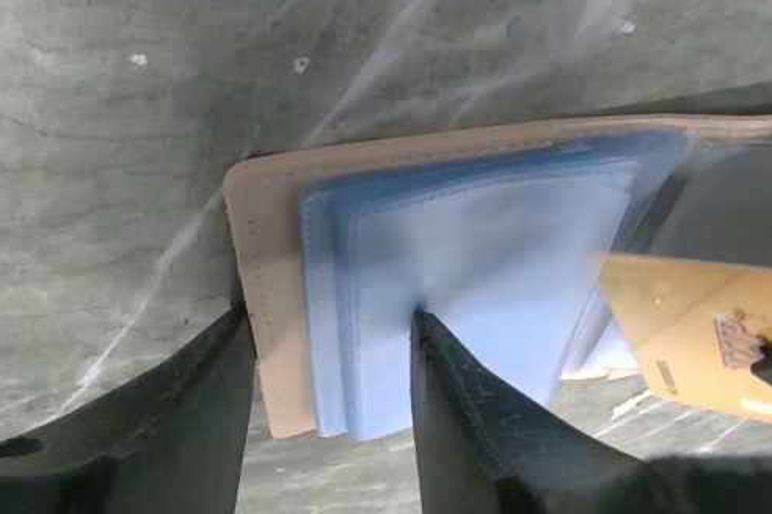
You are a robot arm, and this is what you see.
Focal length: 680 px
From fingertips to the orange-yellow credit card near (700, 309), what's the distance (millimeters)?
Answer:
82 millimetres.
